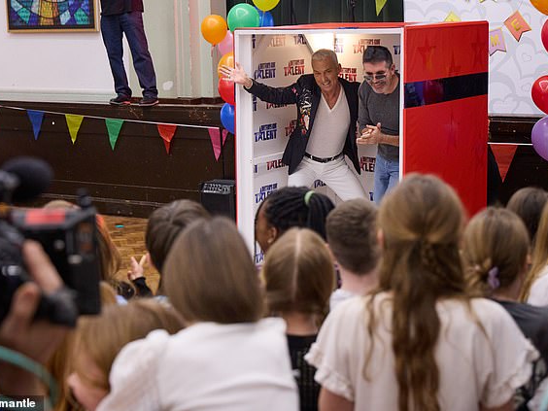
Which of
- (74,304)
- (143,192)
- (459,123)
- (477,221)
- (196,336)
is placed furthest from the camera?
(143,192)

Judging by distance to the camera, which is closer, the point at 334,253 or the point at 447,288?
the point at 447,288

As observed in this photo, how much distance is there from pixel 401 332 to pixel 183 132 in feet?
18.5

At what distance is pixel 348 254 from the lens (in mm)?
2457

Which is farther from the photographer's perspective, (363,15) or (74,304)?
(363,15)

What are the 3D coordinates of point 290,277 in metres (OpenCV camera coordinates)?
(0.04, 0.18, 2.25)

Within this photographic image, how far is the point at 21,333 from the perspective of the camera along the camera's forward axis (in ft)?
4.50

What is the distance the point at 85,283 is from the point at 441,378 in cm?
84

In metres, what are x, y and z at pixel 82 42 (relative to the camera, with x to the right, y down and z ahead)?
(-1.74, -1.48, 8.32)

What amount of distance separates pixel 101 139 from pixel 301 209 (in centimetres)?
499

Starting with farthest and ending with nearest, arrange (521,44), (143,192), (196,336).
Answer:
(143,192) → (521,44) → (196,336)

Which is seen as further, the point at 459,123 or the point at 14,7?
the point at 14,7

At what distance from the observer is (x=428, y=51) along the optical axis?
499 centimetres

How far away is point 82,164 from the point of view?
316 inches

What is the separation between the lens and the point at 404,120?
191 inches

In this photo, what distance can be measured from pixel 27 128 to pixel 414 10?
3681 millimetres

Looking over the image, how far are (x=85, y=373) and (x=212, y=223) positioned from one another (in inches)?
17.4

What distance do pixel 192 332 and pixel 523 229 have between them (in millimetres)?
1019

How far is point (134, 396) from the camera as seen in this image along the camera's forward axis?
5.57 feet

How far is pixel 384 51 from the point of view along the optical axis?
5210 millimetres

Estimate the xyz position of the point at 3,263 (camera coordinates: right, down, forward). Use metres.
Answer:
(-0.39, 0.08, 1.33)

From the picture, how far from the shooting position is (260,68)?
553 cm

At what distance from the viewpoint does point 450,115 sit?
5.28 meters
